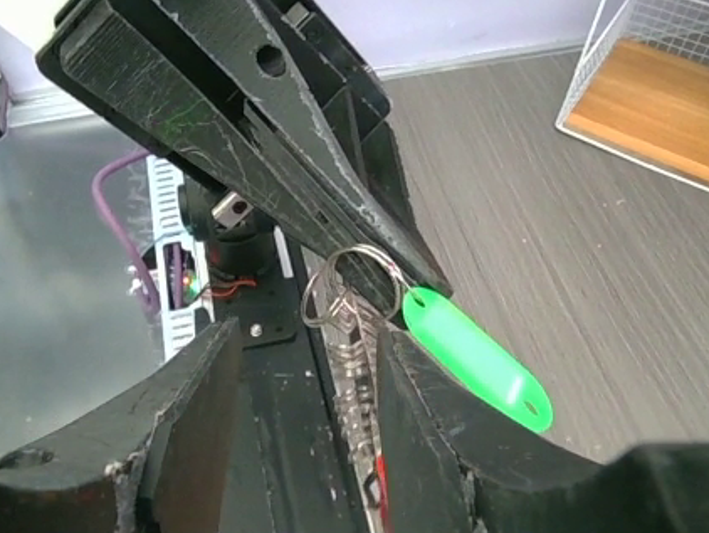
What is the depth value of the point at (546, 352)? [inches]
Around 23.2 in.
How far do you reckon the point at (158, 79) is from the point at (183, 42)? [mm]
Looks like 13 mm.
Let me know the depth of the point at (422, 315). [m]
Depth: 0.174 m.
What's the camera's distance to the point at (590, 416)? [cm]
55.4 cm.
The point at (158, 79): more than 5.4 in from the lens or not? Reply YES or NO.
YES
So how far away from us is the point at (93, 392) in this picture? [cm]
Looks like 55.8 cm.
